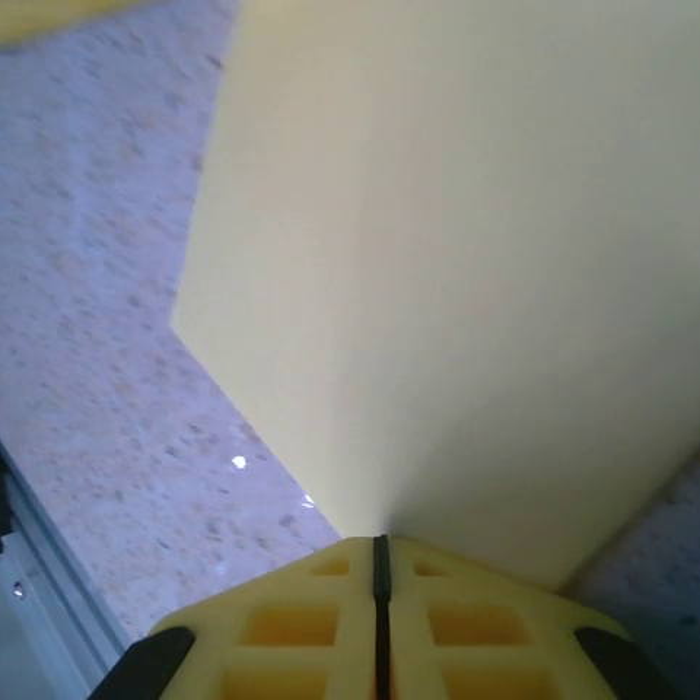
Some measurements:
The side-to-side move that centers the gripper on the rail at (45, 572) is 6.4 inches to the left.
Ignoring sideways offset, the rail at (45, 572) is ahead of the fingertips along the gripper's pointing direction by 5.2 inches.
Lining the jaws up with the paper at (518, 248) requires a translation of 0.6 inches to the right and 2.1 inches up.
